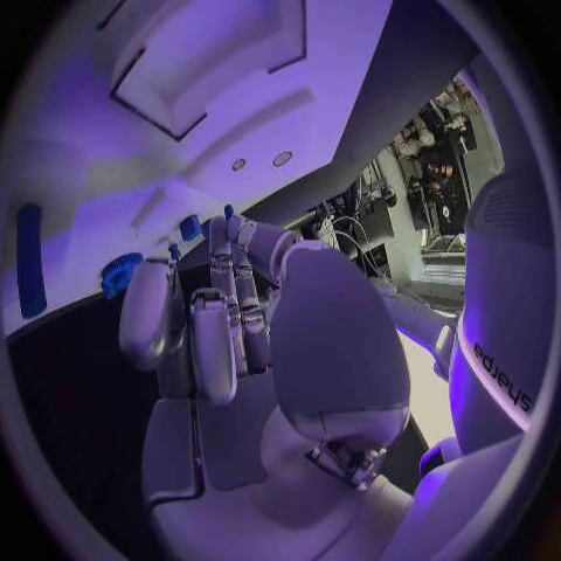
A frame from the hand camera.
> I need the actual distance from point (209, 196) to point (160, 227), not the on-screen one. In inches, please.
2.4
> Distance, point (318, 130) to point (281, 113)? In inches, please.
2.4
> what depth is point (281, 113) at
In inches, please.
3.5
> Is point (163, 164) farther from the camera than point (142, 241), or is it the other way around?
point (142, 241)
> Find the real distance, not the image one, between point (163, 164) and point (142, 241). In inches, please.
4.0
